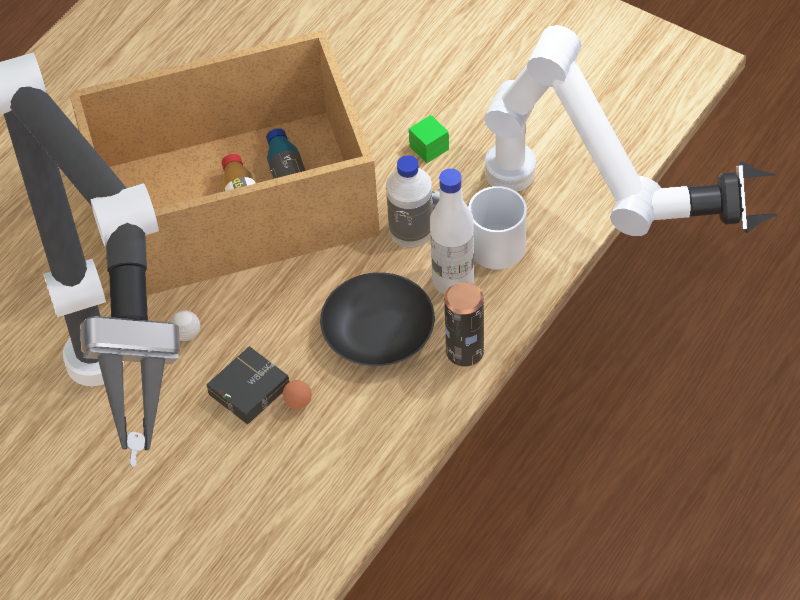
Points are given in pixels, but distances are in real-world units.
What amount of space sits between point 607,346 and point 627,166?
1.084m

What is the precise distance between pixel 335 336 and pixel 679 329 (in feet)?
3.846

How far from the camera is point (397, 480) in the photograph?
9.338 ft

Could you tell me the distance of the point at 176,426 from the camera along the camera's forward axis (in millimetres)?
2909

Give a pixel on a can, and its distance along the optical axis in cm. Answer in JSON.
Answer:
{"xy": [464, 324], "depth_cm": 286.1}

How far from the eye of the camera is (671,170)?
165.08 inches

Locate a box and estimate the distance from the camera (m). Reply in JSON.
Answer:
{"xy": [248, 385], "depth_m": 2.912}

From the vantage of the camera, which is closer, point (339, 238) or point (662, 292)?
point (339, 238)

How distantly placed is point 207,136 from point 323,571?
29.69 inches

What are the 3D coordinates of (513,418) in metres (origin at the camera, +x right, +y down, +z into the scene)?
(0.206, 0.216, 3.870)

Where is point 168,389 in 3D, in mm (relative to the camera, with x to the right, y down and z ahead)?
(-320, 124, 2945)

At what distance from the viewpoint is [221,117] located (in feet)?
10.381

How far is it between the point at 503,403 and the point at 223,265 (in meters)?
0.989

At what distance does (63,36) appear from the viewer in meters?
3.341

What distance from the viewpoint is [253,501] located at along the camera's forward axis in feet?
9.303

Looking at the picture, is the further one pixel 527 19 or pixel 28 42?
pixel 28 42

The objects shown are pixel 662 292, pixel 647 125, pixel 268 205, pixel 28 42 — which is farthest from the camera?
pixel 28 42

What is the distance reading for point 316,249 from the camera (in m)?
3.071

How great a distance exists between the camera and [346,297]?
300.7 centimetres
